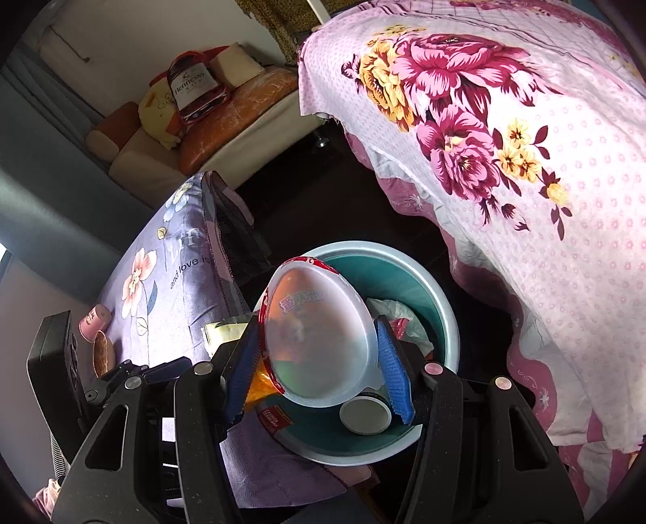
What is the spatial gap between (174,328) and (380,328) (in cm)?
27.8

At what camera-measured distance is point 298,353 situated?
0.367 ft

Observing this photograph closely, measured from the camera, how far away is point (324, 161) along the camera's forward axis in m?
1.094

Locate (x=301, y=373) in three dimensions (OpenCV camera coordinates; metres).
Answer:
(-0.008, 0.054, 0.108)

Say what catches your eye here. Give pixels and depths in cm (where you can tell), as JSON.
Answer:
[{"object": "pink floral cover", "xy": [545, 181]}, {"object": "brown bowl", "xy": [103, 355]}, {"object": "white bag", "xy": [400, 319], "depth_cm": 32.6}, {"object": "pink cup", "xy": [95, 323]}, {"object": "round lid", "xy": [365, 415], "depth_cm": 23.4}, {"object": "clear plastic bowl", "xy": [319, 339]}]

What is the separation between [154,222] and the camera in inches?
19.02

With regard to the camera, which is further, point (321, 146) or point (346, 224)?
point (321, 146)

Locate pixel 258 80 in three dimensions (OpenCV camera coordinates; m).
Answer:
(-0.283, -0.847, 0.918)

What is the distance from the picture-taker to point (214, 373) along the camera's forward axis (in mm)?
72

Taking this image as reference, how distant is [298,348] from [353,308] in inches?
1.27

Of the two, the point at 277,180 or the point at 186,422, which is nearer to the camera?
the point at 186,422

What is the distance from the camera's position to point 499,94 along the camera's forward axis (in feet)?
0.412

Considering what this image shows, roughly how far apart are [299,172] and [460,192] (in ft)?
3.216

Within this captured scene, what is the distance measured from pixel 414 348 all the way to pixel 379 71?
1.028ft

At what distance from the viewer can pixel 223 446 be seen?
0.552 ft

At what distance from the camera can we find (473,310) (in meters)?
0.516

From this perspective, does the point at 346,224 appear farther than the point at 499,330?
Yes

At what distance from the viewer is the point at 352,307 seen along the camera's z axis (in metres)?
0.113
